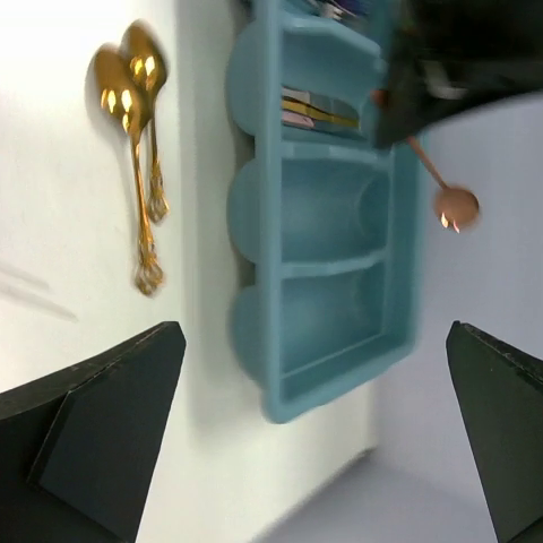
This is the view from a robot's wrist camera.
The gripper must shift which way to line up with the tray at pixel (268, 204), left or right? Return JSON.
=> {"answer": "left"}
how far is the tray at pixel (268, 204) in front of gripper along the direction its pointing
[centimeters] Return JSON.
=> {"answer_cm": 20.0}
